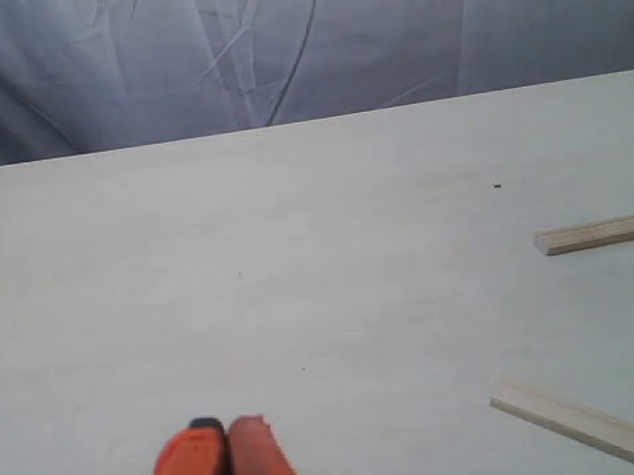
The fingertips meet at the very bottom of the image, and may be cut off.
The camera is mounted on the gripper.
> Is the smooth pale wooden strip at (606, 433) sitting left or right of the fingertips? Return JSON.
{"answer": "right"}
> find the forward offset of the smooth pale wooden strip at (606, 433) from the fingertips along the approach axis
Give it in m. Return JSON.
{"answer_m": 0.172}
